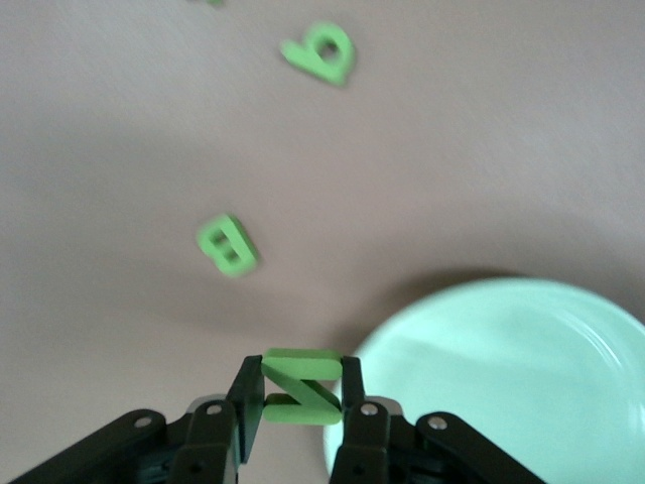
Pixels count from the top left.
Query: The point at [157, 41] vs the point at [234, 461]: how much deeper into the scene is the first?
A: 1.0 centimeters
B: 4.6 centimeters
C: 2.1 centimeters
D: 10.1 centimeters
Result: D: 10.1 centimeters
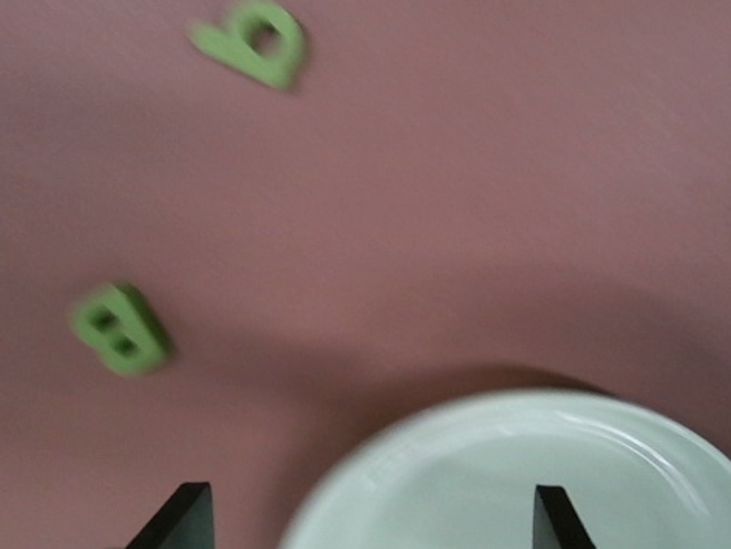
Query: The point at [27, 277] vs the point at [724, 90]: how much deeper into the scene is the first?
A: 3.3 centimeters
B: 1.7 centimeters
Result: A: 3.3 centimeters
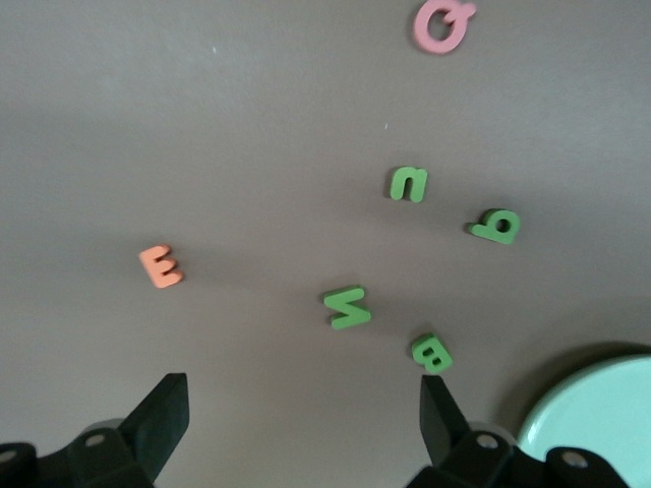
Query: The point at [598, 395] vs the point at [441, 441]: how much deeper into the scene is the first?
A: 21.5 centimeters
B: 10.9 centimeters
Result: A: 21.5 centimeters
